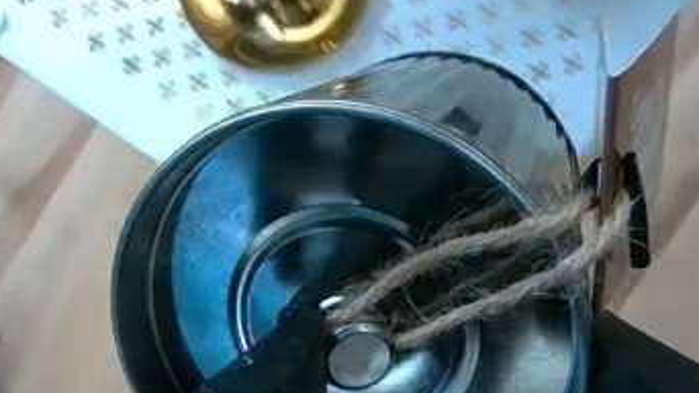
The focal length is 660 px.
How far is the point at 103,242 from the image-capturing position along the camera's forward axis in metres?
0.407

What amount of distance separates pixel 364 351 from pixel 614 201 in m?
0.044

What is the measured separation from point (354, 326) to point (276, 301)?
0.063ft

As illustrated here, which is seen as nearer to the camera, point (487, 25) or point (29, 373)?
point (487, 25)

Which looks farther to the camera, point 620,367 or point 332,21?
point 332,21

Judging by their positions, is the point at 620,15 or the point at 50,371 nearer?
the point at 620,15

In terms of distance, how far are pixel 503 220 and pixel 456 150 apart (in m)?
0.014

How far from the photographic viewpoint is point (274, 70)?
0.230 metres

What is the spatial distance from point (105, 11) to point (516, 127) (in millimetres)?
176

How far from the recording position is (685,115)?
0.356 metres

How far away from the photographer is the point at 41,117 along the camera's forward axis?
1.361 feet

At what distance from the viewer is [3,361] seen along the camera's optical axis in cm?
41.7

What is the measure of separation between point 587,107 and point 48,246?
1.096 feet

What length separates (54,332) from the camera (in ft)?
1.353

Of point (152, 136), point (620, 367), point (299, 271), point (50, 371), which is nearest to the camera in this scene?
point (620, 367)

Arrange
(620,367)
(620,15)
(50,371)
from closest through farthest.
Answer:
(620,367) → (620,15) → (50,371)

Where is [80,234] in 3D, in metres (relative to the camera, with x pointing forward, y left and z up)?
(0.410, 0.162, -0.023)

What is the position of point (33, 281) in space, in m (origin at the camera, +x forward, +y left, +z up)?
(0.415, 0.193, -0.053)

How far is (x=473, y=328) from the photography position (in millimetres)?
101

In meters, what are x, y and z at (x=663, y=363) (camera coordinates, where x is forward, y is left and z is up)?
(0.080, -0.040, -0.021)

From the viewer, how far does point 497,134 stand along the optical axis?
10.7cm

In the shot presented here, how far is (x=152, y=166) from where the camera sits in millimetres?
402

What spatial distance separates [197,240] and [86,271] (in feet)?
1.066
